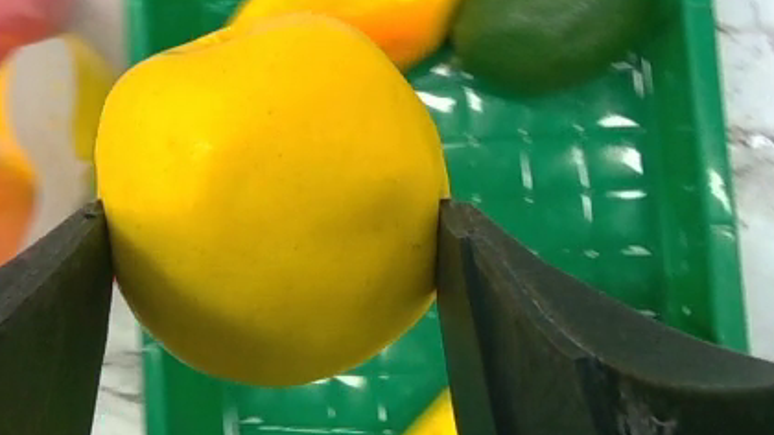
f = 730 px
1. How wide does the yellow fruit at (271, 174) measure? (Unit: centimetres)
around 6.2 cm
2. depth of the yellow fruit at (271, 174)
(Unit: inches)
around 4.7 in
